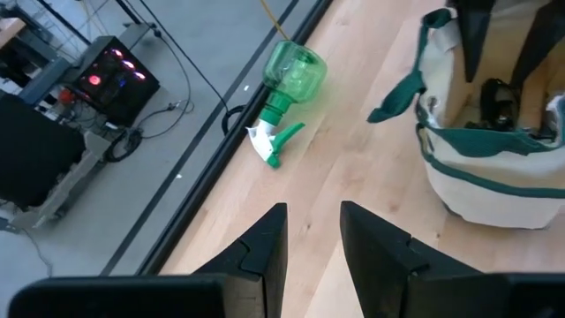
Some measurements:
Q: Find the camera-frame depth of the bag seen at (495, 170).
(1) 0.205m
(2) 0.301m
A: 1
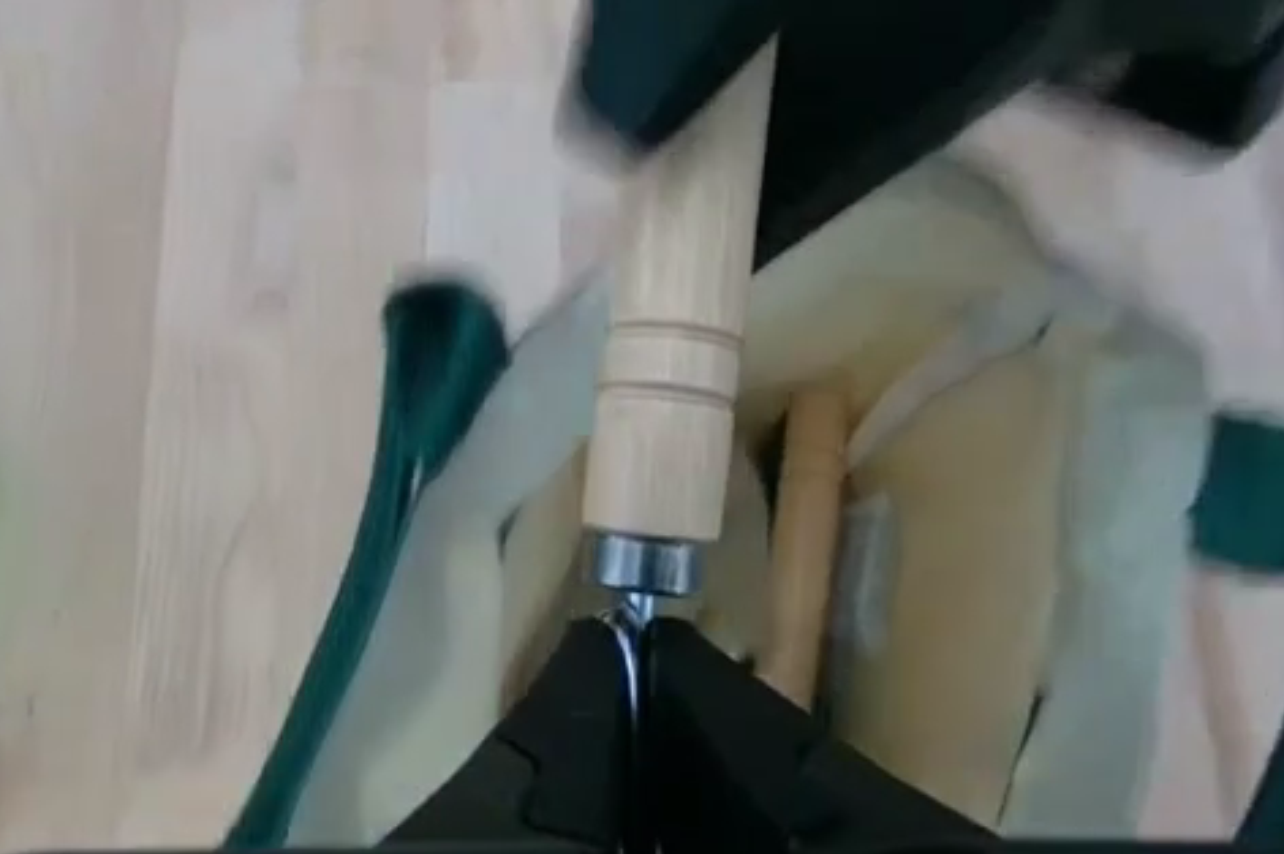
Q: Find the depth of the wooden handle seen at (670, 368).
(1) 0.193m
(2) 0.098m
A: 2
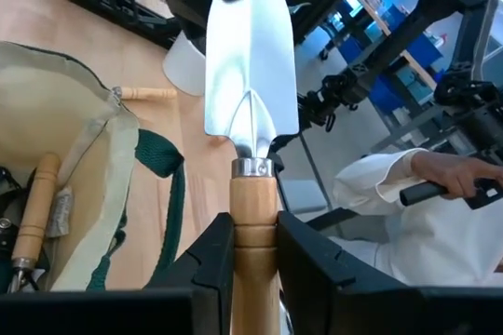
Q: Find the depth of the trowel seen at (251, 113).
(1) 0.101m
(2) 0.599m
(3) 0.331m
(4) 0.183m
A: 1
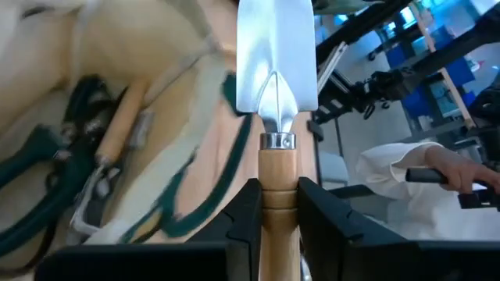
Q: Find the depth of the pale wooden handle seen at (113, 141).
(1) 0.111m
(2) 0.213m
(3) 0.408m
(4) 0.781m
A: 2
